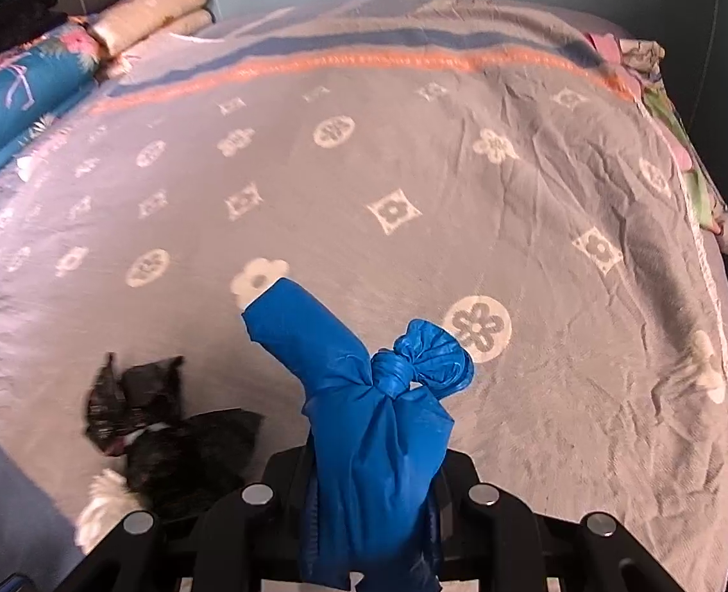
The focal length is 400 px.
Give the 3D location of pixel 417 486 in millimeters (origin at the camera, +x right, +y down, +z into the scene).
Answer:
(12, 43, 81)

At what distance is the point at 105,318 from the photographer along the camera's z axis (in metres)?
0.30

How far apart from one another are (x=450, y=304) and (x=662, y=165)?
259 millimetres

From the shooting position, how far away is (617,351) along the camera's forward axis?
0.20m

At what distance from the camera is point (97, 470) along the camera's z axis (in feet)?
0.67

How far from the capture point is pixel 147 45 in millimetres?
1178

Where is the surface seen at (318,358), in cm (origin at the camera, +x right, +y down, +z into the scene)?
(-1.2, 1.7, 10.6)

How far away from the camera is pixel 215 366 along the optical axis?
248mm

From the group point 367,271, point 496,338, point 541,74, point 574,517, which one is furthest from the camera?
point 541,74

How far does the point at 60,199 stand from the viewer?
1.529 ft

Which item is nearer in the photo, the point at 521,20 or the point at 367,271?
the point at 367,271

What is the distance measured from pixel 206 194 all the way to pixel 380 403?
352mm

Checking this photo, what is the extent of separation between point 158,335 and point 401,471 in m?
0.26

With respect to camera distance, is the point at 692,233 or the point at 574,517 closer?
the point at 574,517

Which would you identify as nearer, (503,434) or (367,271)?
(503,434)

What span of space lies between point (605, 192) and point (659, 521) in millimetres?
246

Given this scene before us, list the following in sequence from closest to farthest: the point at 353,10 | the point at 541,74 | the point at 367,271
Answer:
the point at 367,271 → the point at 541,74 → the point at 353,10

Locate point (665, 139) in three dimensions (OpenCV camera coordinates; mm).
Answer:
(323, -176, 308)

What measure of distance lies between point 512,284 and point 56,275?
1.541 feet

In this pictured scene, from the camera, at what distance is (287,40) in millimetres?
594

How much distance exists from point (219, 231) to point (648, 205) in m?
0.36

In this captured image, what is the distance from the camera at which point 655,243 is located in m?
0.23

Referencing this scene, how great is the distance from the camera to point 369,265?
278 millimetres
